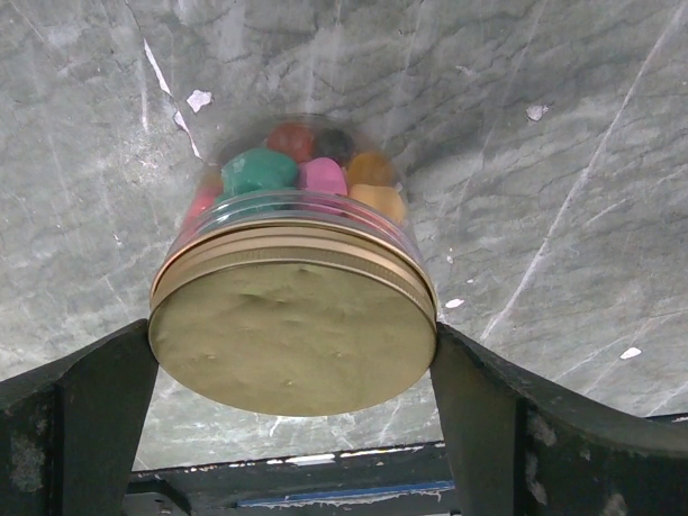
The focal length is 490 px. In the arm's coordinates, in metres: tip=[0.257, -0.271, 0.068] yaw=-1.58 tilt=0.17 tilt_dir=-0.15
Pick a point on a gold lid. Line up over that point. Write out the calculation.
Gold lid: at (291, 326)
Where the gripper would land: (292, 329)
Error right in the picture ≈ 0.001 m
Error up in the picture ≈ 0.015 m
Picture right, in the arm's axes = (cos(yaw), sin(yaw)) = (cos(-1.58), sin(-1.58)) = (-0.009, -1.000)
Picture up, in the arm's axes = (-sin(yaw), cos(yaw)) = (1.000, -0.009)
Move = error right · picture right + error up · picture up = 0.001 · (-0.009, -1.000) + 0.015 · (1.000, -0.009) = (0.015, -0.001) m
Goal = tip + move = (0.257, -0.271) + (0.015, -0.001) = (0.272, -0.272) m
Length of the move = √(0.015² + (-0.001)²) = 0.015 m
Lined up already (within 0.02 m)? 0.015 < 0.02, so yes
